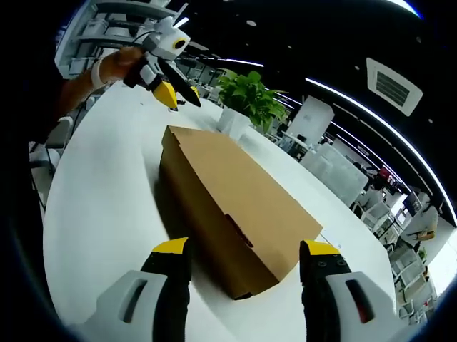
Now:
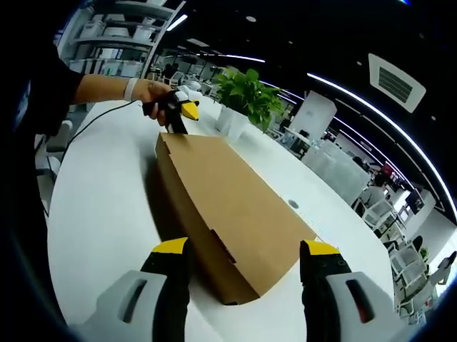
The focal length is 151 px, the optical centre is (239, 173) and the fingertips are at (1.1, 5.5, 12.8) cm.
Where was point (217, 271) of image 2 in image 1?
[229, 261]
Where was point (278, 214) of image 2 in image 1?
[287, 207]
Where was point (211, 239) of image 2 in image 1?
[225, 225]
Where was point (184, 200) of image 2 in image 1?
[196, 190]
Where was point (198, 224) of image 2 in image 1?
[212, 210]
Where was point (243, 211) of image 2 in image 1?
[255, 201]
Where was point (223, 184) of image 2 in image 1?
[233, 175]
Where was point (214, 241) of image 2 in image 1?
[229, 226]
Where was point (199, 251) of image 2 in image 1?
[210, 241]
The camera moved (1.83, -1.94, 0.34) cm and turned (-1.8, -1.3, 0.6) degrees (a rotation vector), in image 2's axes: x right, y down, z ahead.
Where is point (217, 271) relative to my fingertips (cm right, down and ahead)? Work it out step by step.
In image 1: (229, 261)
Lens distortion: too large to triangulate
Depth ≈ 13.8 cm
Right of the camera ≈ -2.4 cm
Down from the camera ≈ 10.7 cm
From the fingertips = (right, down, depth) - fingertips = (-2.4, 10.7, 13.8) - (1.1, 5.5, 12.8) = (-3.5, 5.2, 1.0) cm
Between the fingers? no
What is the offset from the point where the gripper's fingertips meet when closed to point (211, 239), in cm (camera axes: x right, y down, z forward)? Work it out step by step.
In image 1: (225, 225)
Lens distortion: too large to triangulate
Depth ≈ 13.9 cm
Right of the camera ≈ -2.8 cm
Down from the camera ≈ 6.6 cm
From the fingertips = (right, down, depth) - fingertips = (-2.8, 6.6, 13.9) - (1.1, 5.5, 12.8) = (-3.9, 1.1, 1.1) cm
Between the fingers? maybe
